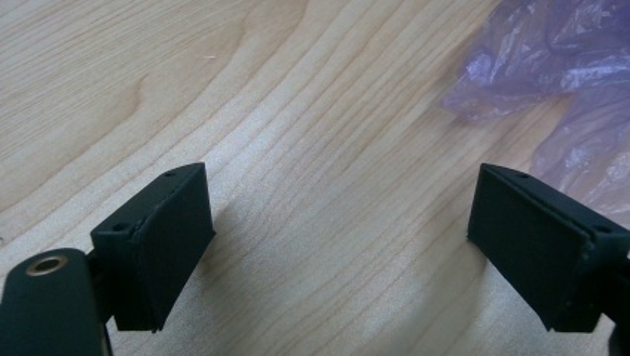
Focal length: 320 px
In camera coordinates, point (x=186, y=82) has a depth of 5.1 in.
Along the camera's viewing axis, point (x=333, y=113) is 4.8 in out.
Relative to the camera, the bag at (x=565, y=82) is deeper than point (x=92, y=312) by 2.4 in.
